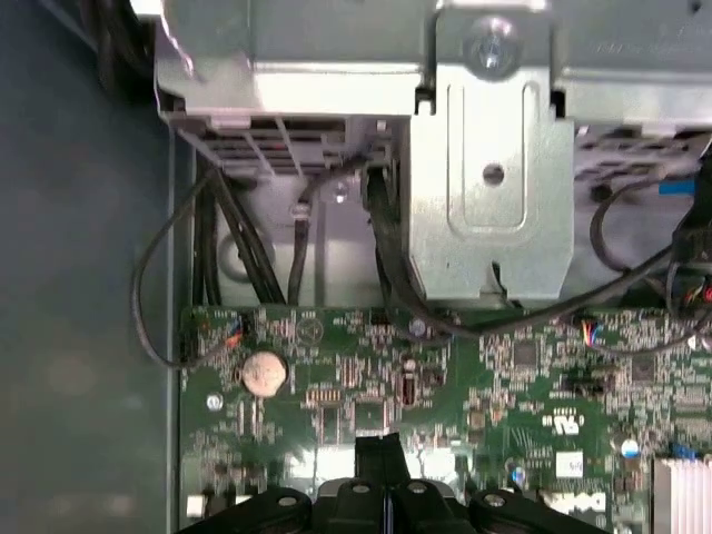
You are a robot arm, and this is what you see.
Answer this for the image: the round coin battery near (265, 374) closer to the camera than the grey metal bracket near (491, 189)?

no

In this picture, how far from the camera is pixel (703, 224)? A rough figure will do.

around 0.15 metres

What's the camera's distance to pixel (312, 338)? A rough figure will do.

around 0.21 metres

